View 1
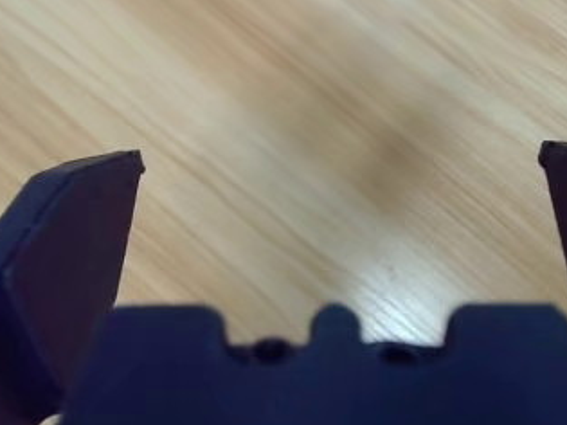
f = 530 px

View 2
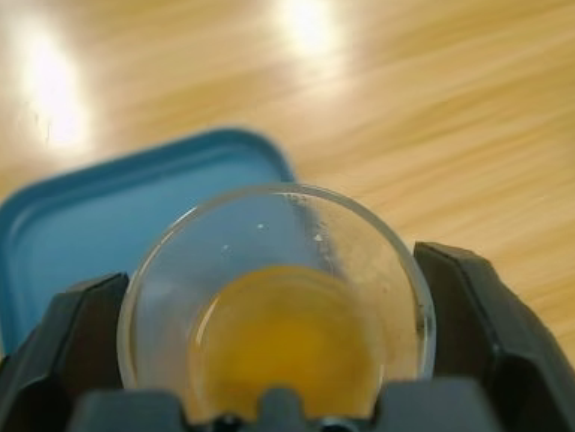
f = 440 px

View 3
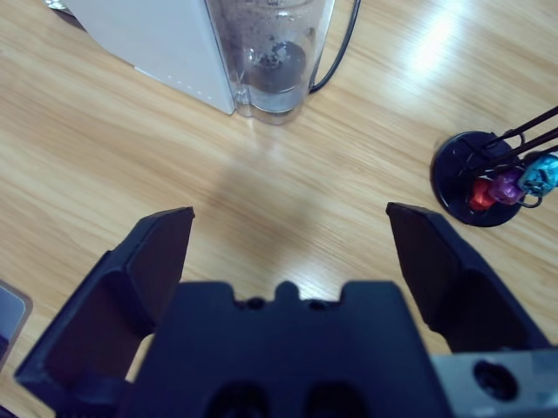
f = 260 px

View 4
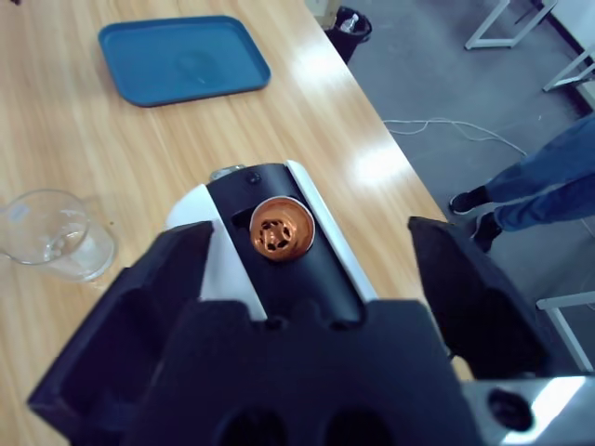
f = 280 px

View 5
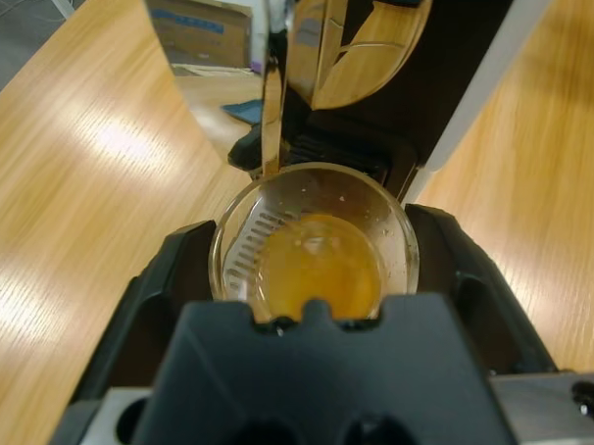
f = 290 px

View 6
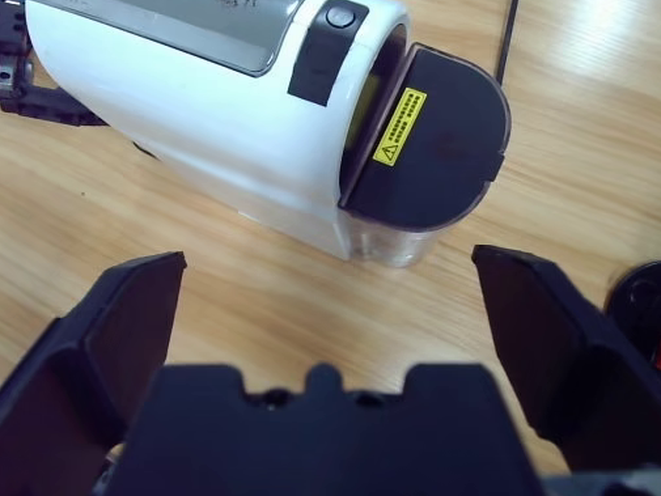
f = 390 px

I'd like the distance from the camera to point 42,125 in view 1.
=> Around 32.3 cm.
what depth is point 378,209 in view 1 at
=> Approximately 30.2 cm.
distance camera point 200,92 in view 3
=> It's about 27.0 cm away.
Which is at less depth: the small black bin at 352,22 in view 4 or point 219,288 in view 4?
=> Point 219,288 in view 4 is in front.
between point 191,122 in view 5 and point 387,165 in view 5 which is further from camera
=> Point 191,122 in view 5 is deeper.
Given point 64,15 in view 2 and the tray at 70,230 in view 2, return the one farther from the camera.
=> Looks like point 64,15 in view 2.
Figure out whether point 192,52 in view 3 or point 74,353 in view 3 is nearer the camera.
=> The closer one is point 74,353 in view 3.
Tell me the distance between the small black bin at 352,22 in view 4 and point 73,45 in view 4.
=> roughly 147.8 cm
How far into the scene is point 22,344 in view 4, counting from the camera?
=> Its depth is about 26.3 cm.
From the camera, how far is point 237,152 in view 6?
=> Approximately 21.2 cm.
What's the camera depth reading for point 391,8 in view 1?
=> Point 391,8 in view 1 sits about 30.7 cm away.
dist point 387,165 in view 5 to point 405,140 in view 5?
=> It's about 1.2 cm.
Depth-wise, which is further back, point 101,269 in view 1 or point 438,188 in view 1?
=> That's point 438,188 in view 1.
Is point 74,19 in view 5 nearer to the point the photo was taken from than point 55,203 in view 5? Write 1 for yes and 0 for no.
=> 0
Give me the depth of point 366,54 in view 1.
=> I'd say 30.8 cm.
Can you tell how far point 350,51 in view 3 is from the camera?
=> That's 30.6 cm.
